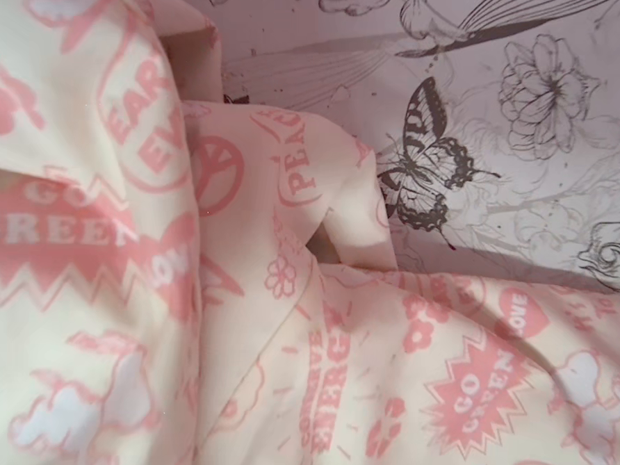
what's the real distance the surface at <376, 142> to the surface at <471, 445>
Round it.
About 16 cm.

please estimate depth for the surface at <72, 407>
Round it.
About 15 cm.

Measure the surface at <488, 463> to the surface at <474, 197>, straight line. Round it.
About 13 cm.

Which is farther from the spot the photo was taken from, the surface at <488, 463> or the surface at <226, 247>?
The surface at <488, 463>.

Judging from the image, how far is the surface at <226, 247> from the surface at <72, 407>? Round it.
About 7 cm.

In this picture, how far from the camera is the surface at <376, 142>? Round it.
About 26 cm.

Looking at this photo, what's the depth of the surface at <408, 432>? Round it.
About 23 cm.

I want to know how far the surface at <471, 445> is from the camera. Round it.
About 24 cm.

